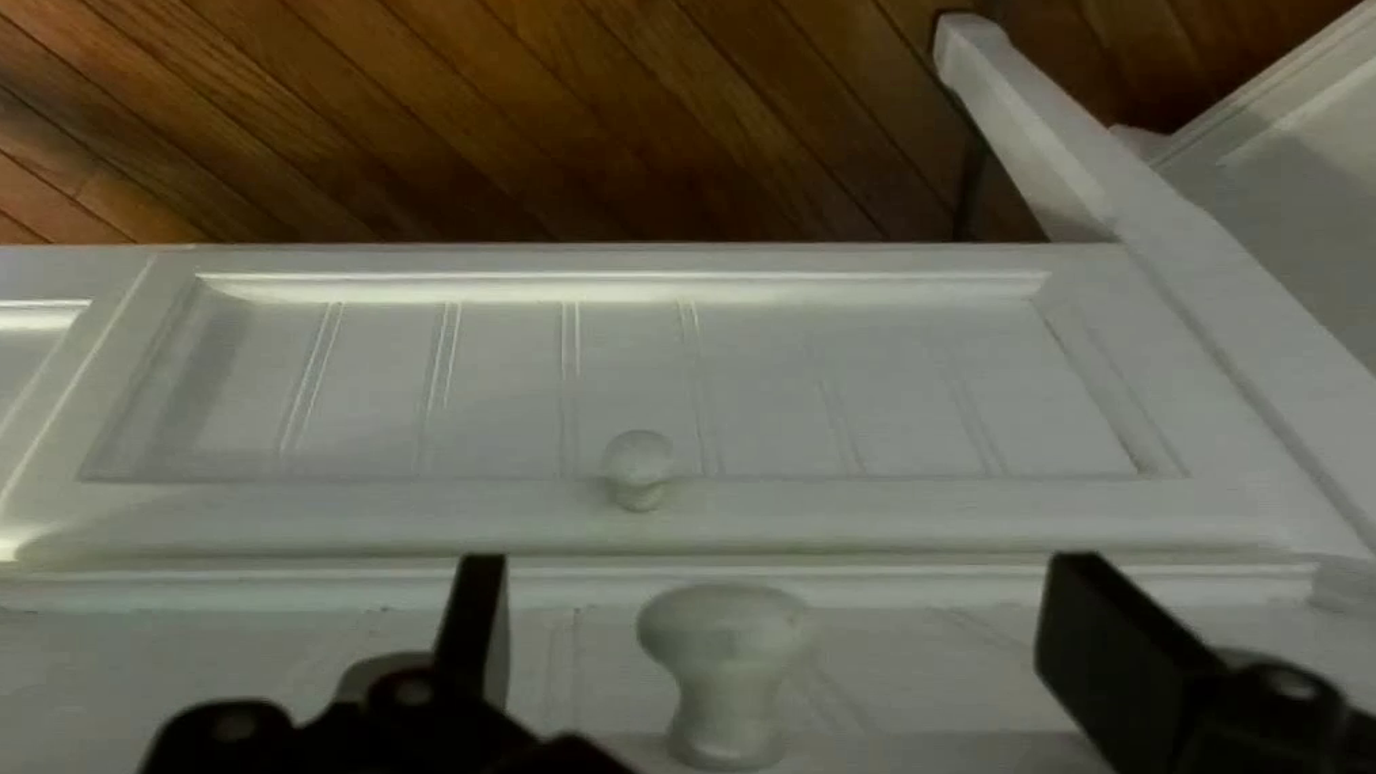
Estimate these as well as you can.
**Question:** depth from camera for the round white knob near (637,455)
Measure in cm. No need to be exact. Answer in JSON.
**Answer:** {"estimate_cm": 36}

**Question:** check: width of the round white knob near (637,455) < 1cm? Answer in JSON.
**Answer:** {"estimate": false}

